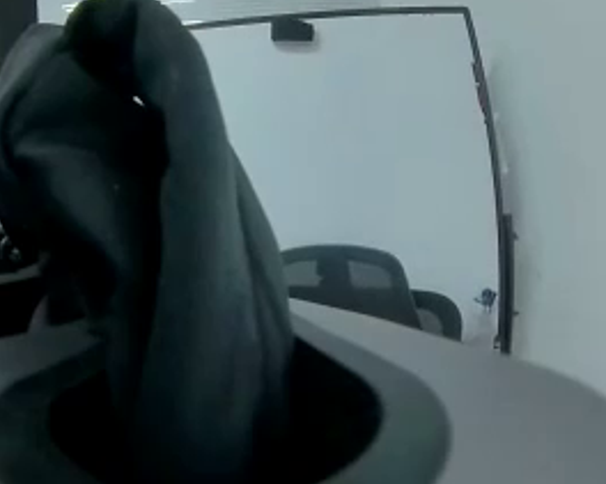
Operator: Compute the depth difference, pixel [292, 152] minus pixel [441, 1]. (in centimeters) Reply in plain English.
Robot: -31.0 cm, approximately.
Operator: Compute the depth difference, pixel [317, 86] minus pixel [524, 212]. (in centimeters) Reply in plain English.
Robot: -15.2 cm, approximately.
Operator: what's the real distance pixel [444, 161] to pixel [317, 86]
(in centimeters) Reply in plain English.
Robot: Just about 38.5 cm.
